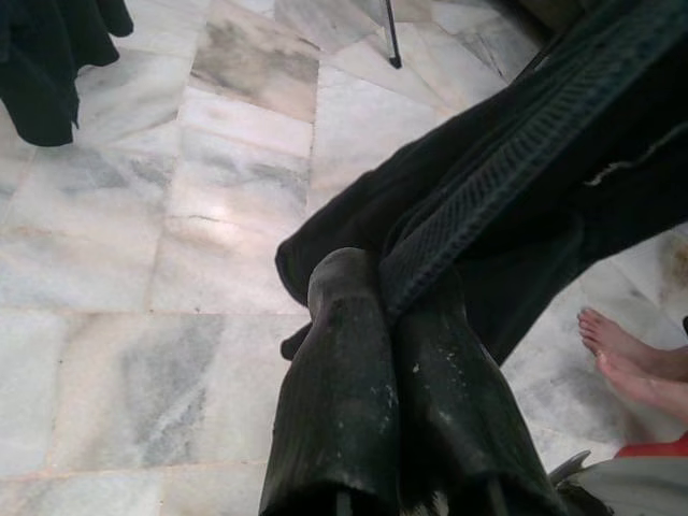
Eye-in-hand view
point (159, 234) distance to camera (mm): 799
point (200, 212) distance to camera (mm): 840
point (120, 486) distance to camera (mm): 600
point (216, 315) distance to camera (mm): 752
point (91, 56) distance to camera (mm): 793
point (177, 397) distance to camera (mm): 675
